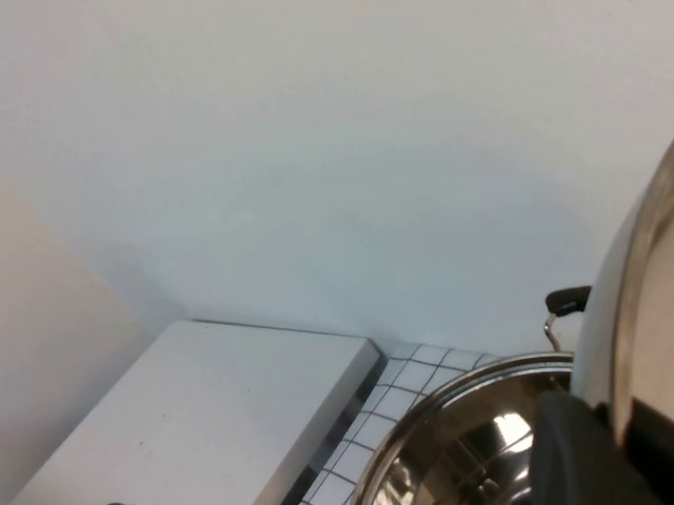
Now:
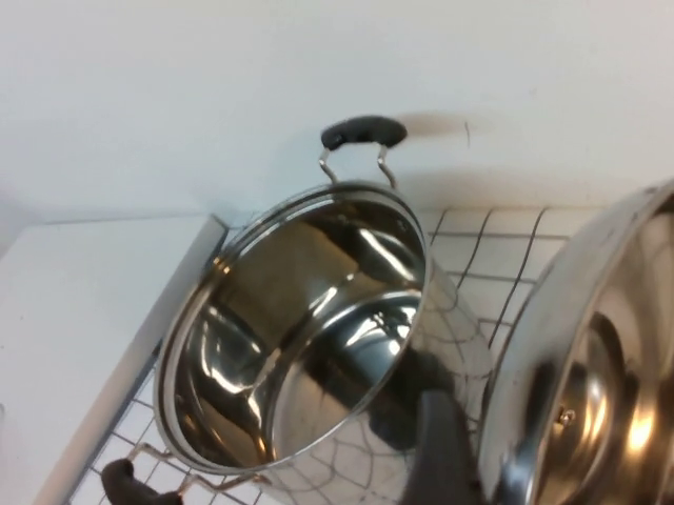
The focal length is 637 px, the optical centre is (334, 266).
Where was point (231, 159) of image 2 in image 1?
[412, 295]
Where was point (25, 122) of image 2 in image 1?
[208, 235]
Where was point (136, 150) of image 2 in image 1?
[312, 273]
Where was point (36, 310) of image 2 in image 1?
[180, 412]
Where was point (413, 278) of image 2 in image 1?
hidden
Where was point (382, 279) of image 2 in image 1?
hidden
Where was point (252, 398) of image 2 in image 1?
out of view
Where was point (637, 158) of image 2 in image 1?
out of view
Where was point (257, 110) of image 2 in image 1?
[459, 256]
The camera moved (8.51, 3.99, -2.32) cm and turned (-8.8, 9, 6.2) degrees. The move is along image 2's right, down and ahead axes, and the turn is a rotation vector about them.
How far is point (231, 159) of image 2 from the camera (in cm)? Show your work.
In image 1: (412, 295)
Lens distortion: small
Corrected for the turn = (412, 295) rotated by (8.8, -9, -6.2) degrees = (309, 194)
Disparity in x = 309 - 231 = 78 px
Pixels from centre = 309 - 334 = -25 px
Depth = (focal length * move right - pixels from centre * move ahead) / disparity = (637 * 8.51 - (-25) * (-2.32)) / 78 = (5420.87 - 58) / 78 = 5362.87 / 78 = 68.8 cm
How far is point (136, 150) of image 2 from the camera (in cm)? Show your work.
In image 1: (312, 273)
Lens distortion: small
Corrected for the turn = (312, 273) rotated by (8.8, -9, -6.2) degrees = (205, 182)
Disparity in x = 205 - 136 = 69 px
Pixels from centre = 205 - 334 = -129 px
Depth = (focal length * move right - pixels from centre * move ahead) / disparity = (637 * 8.51 - (-129) * (-2.32)) / 69 = (5420.87 - 299.28) / 69 = 5121.59 / 69 = 74.2 cm
